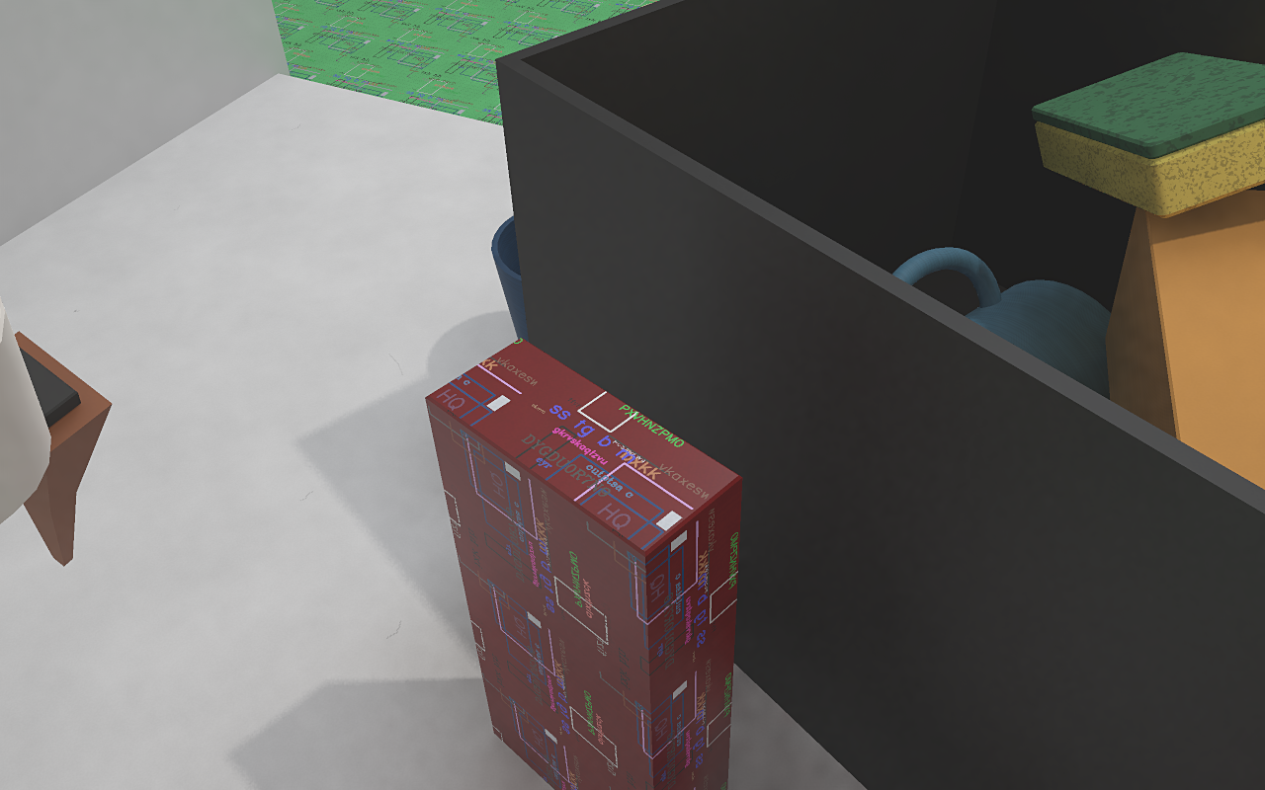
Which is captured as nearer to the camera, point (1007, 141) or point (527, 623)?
point (527, 623)

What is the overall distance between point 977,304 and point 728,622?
1.204ft

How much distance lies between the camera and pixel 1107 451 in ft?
0.854

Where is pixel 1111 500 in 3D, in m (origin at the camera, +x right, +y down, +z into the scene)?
(0.113, 0.025, 0.266)

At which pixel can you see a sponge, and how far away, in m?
(1161,132), 0.399 m

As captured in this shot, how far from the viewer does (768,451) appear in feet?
1.237

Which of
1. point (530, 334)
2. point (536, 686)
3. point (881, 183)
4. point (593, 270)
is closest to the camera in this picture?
point (536, 686)

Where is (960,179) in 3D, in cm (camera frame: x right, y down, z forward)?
(18.6, -12.3, 64.1)

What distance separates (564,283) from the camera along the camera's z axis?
0.441m

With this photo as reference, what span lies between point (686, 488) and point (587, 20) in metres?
2.343

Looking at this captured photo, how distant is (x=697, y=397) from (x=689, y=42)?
153 millimetres

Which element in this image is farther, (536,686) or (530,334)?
(530,334)

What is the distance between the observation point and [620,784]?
1.236 ft

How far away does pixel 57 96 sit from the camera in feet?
2.403

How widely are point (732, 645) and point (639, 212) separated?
0.143 m

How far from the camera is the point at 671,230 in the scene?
36.5cm

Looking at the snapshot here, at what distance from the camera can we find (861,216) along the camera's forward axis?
0.597 m

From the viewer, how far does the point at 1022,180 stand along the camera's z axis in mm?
611
